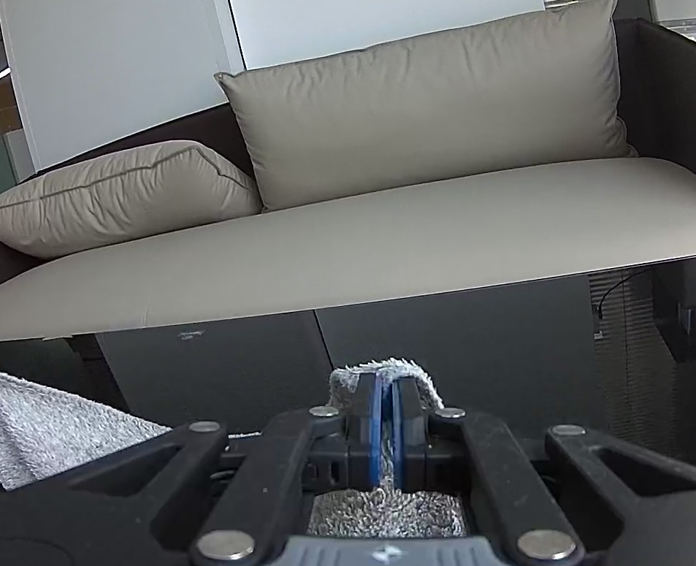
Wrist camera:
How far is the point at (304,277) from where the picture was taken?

The camera is 79.2 cm from the point at (304,277).

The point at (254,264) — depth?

I'd say 91.6 cm.

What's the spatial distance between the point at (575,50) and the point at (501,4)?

roughly 37.1 cm

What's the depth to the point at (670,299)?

39.8 cm, roughly.

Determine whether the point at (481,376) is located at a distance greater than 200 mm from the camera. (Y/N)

Y

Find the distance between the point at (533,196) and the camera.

88.6 cm.

